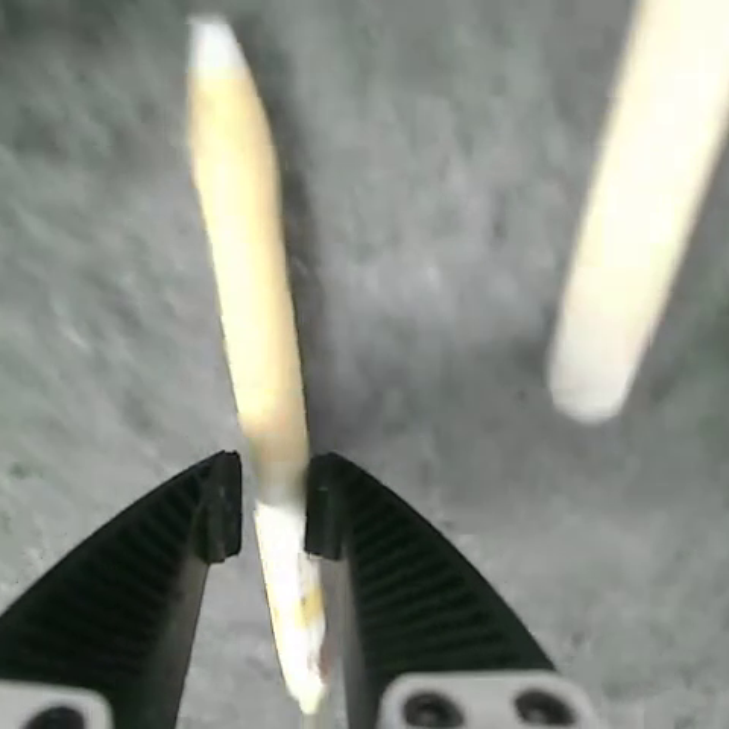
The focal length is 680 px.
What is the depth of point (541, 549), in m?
0.134
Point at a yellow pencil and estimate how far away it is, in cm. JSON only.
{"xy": [248, 290], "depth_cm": 10.5}
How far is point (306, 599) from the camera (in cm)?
13.9
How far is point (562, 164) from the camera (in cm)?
9.5
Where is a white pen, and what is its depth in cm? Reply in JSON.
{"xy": [643, 199], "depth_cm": 9.1}
